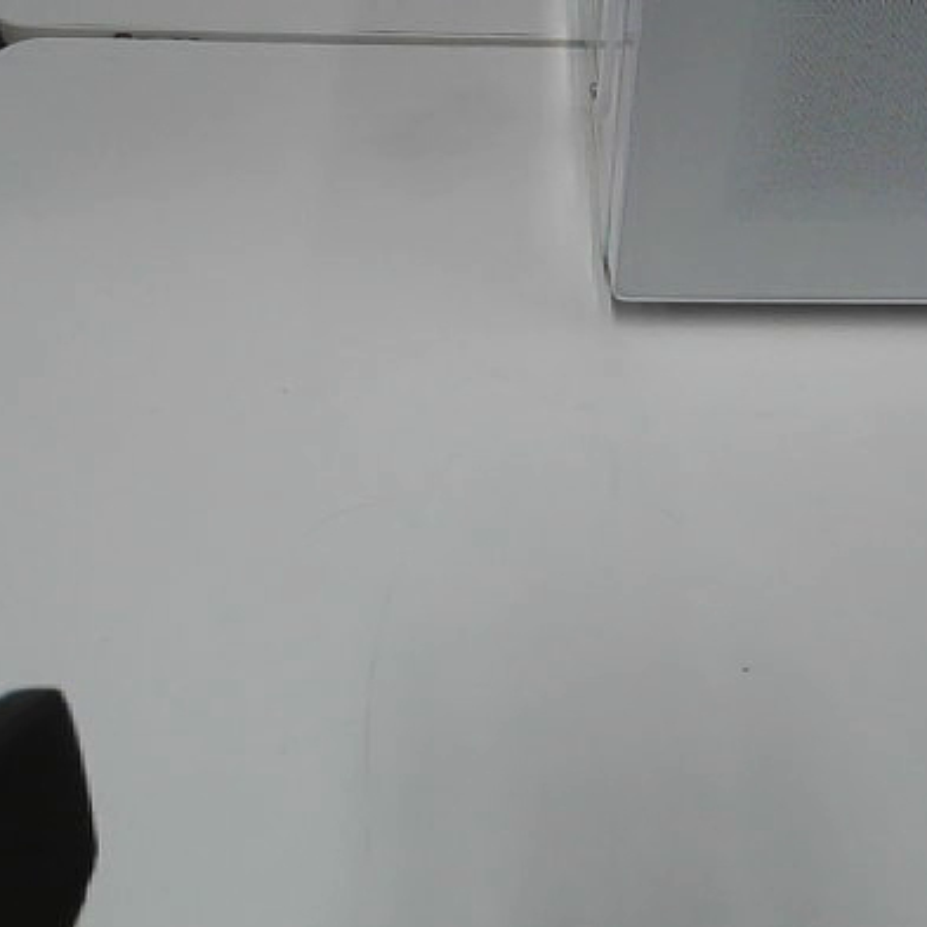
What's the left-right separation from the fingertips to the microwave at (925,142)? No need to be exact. right: 158 millimeters
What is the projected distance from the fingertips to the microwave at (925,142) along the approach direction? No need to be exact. ~384 millimeters
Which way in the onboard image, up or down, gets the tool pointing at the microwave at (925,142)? up
